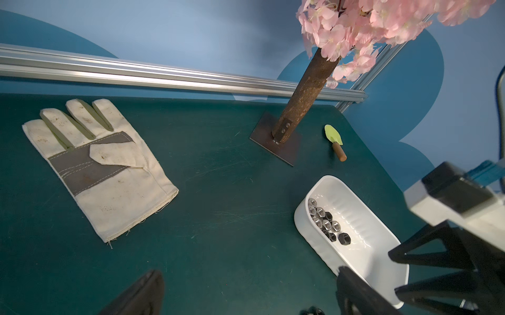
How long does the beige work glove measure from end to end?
Roughly 8.7 inches
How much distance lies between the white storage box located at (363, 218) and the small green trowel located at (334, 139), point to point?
Roughly 10.5 inches
